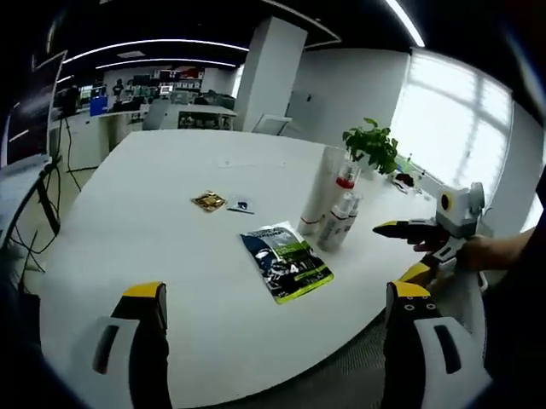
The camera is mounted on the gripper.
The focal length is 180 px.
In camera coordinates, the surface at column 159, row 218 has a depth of 0.305m.
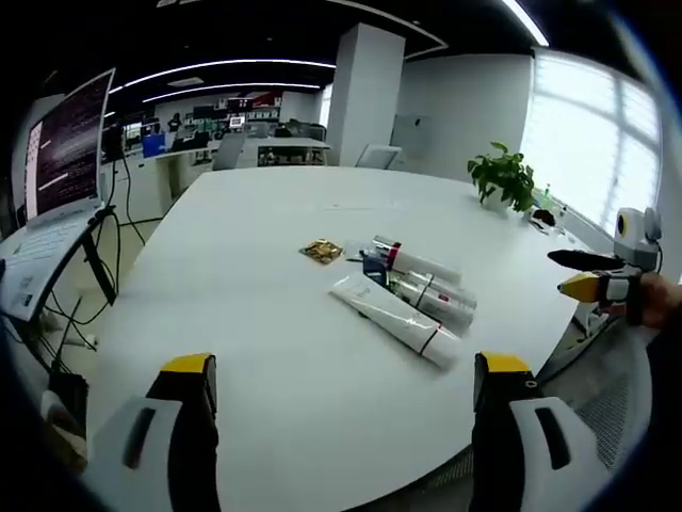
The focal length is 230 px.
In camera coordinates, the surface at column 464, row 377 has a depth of 0.216m.
